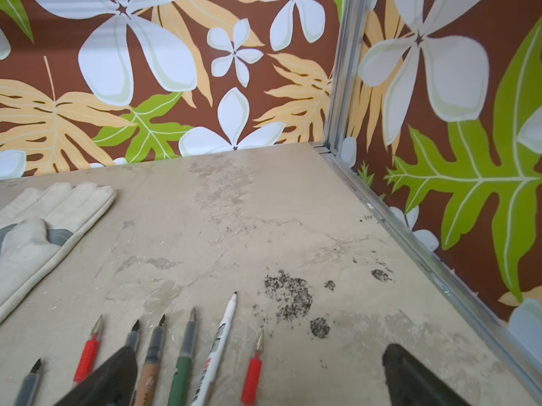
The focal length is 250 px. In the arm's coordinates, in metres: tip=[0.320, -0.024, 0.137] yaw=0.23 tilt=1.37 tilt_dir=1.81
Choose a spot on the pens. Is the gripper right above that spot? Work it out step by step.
Pens: at (180, 381)
Where the gripper would land: below the image
Offset right in the image ≈ -0.064 m
Offset up in the image ≈ 0.035 m
Image right, in the arm's axes = (cos(yaw), sin(yaw)) = (cos(0.23), sin(0.23)) = (0.974, 0.228)
Image up, in the arm's axes = (-sin(yaw), cos(yaw)) = (-0.228, 0.974)
Move = offset right × image right + offset up × image up = -0.064 × (0.974, 0.228) + 0.035 × (-0.228, 0.974) = (-0.070, 0.019) m
Target = tip + move = (0.320, -0.024) + (-0.070, 0.019) = (0.250, -0.005) m
Length of the move = √((-0.070)² + 0.019²) = 0.073 m
Lined up (within 0.02 m)? 0.073 ≥ 0.02, so no
